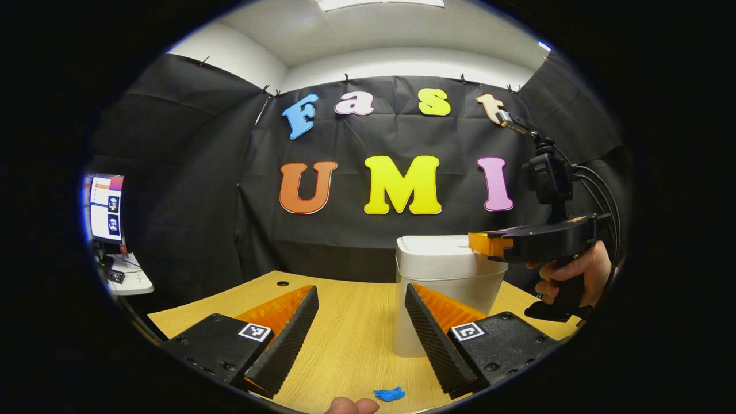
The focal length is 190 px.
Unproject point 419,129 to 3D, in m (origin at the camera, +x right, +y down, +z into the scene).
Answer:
(0.285, -0.492, 0.866)

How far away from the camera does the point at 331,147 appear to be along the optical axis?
0.925m

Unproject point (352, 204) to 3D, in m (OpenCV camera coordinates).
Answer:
(-0.065, -0.030, 0.853)

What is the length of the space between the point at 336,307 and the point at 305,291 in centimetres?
47.1

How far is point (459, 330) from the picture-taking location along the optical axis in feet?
0.210

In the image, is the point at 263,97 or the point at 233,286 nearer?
the point at 233,286

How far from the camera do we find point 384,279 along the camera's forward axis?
75.0 centimetres

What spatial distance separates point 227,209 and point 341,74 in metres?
1.284

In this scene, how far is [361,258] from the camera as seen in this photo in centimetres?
76.9

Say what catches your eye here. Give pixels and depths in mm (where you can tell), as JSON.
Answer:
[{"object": "monitor", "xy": [107, 207]}, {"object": "small blue crumpled paper", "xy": [389, 394]}, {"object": "white desktop bin", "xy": [443, 270], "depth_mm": 239}, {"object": "wooden table", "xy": [345, 344], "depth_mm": 318}]

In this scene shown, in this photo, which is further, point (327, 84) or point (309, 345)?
point (327, 84)

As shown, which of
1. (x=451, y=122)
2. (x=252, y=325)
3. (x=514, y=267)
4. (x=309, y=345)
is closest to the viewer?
(x=252, y=325)

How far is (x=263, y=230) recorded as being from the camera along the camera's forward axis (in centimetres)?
84.6

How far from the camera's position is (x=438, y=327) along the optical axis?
0.257 ft

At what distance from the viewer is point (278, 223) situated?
85.6 cm

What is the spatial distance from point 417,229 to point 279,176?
0.794 metres

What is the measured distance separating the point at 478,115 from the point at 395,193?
76.0 centimetres

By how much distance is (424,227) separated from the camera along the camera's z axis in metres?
0.814
